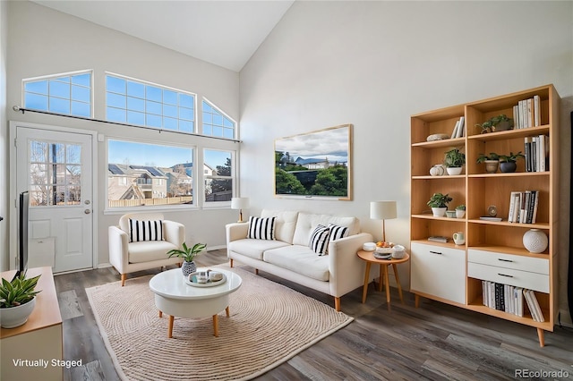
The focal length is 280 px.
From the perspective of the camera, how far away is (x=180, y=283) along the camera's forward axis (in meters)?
2.48

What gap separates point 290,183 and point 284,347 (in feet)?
9.43

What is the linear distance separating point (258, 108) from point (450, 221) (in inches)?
150

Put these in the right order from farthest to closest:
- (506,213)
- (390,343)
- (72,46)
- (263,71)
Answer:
(263,71), (72,46), (506,213), (390,343)

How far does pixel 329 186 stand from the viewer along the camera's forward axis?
4.11 meters

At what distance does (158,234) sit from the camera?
164 inches

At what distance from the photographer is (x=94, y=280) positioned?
3.68 m

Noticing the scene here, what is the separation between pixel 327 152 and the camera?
4.14 meters

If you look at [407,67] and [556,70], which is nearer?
[556,70]

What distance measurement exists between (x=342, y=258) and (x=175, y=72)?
438cm

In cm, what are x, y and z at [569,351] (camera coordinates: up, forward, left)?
(-119, 209, -210)

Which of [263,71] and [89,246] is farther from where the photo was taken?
[263,71]

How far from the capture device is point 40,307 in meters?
1.72

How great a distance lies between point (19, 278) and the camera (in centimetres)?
164

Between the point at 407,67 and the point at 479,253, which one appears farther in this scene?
the point at 407,67

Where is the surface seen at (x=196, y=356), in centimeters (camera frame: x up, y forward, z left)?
(-121, 204, 65)

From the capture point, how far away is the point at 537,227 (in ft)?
7.19

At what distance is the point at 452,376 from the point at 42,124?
5.25m

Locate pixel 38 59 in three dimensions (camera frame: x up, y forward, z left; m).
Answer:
(1.77, 3.79, 3.34)

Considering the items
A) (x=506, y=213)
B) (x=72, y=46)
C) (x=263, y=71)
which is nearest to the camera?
(x=506, y=213)

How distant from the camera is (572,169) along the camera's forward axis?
7.63 feet

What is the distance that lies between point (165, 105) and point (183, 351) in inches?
166

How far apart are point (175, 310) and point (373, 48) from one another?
364 centimetres
